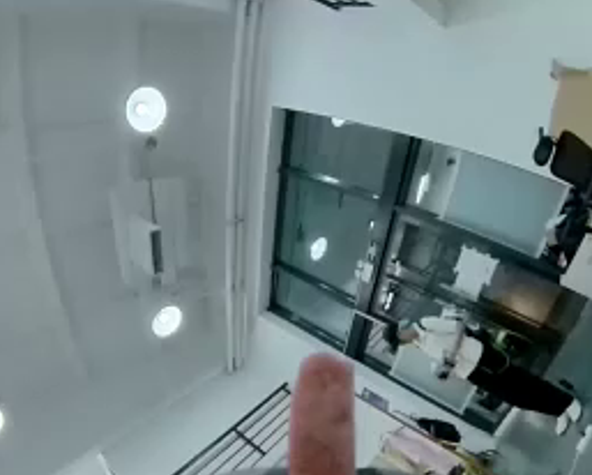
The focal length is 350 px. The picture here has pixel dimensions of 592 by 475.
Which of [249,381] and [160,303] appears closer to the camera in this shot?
[160,303]

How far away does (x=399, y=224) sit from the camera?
171.34 inches

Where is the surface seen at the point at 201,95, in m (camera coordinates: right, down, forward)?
(-1.276, -1.937, 4.657)

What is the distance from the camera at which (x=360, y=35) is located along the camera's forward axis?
3.77 m

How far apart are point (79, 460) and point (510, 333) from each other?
21.604ft

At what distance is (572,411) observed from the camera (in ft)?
6.92

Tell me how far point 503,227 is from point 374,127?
1.92 m

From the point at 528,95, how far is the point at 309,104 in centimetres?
255.3

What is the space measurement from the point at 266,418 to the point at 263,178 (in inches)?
145.25

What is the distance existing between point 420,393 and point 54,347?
5161 mm

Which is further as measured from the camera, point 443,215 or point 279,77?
point 279,77

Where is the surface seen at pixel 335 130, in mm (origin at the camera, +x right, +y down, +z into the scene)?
(498, -1409, 4560)

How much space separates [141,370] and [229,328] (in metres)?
1.57

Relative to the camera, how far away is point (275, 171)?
518.2cm

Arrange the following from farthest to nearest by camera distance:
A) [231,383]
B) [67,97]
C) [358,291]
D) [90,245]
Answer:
[231,383], [358,291], [90,245], [67,97]

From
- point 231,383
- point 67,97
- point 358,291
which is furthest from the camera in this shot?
point 231,383

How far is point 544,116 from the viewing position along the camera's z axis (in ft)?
9.39

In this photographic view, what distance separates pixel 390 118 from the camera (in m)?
3.87

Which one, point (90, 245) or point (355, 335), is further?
point (355, 335)

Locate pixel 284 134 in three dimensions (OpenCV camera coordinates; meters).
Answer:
(-0.171, -1.476, 5.041)

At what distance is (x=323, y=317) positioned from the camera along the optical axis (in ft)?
18.03

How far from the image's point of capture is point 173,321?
5.18 metres

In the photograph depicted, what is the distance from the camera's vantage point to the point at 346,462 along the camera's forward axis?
8.1cm
